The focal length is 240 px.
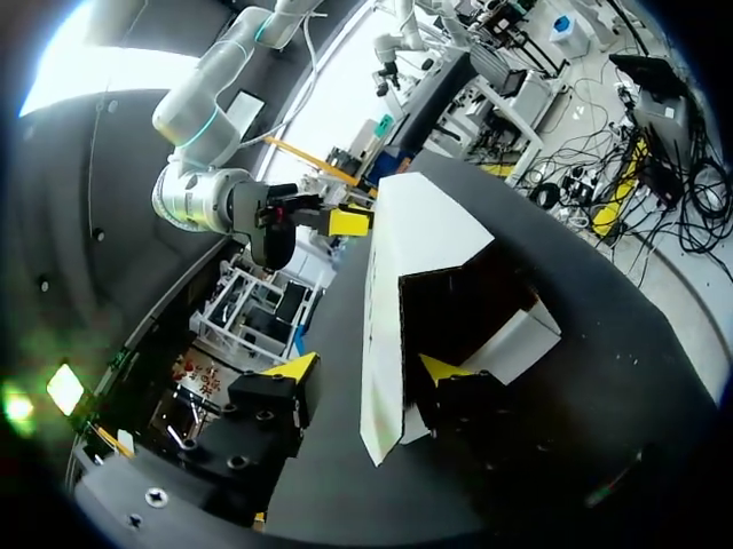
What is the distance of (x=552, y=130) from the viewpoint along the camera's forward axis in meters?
1.025

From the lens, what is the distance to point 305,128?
13.483ft

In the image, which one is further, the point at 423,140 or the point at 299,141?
the point at 299,141

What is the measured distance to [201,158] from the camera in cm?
29.7

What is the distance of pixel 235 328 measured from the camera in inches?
115.18

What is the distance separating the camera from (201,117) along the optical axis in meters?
0.250

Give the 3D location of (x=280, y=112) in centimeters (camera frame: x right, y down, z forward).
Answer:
(-170.0, -300.6, 373.1)

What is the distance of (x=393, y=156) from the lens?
421.1 cm

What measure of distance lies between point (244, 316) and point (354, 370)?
3512 mm

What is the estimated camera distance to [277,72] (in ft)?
10.264

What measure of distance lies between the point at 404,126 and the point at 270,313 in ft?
9.940

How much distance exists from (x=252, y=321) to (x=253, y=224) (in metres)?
3.188

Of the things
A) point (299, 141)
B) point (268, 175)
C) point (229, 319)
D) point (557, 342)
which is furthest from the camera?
point (268, 175)

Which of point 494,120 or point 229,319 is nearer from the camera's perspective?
point 494,120

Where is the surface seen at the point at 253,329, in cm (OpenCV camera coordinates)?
(-151.3, 81.2, 287.1)

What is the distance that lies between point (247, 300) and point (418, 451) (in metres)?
3.884

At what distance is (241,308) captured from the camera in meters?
3.108

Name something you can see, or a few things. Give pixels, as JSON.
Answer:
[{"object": "lid", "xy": [391, 286]}]
